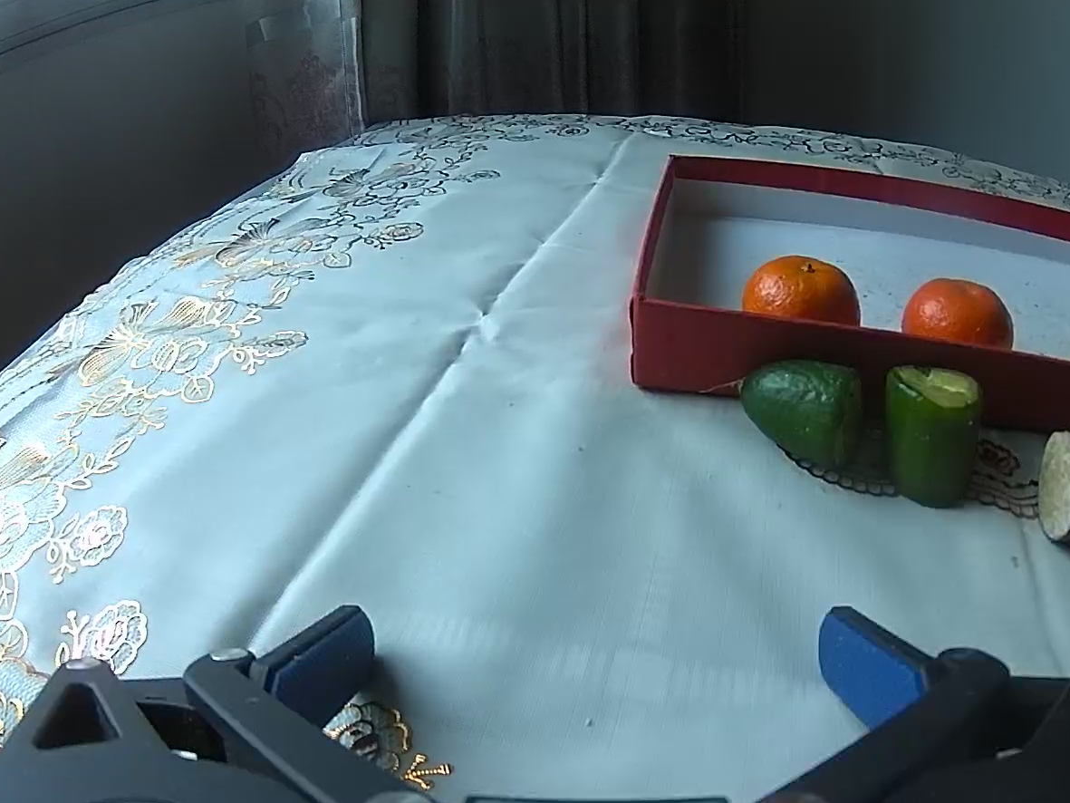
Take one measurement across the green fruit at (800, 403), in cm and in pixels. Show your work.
Actual size ≈ 2.9 cm
Opposite edges: (791, 455), (809, 361)
Size in the image = sqrt((809 - 791)^2 + (455 - 361)^2) = 96 px
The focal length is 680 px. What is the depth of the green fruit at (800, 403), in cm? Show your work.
Distance = focal length * actual size / size in the image = 680 * 2.9 / 96 = 20.5 cm
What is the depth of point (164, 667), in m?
0.140
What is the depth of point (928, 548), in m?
0.174
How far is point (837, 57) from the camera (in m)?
1.038
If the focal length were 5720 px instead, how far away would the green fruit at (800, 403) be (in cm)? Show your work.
Distance = focal length * actual size / size in the image = 5720 * 2.9 / 96 = 172.8 cm
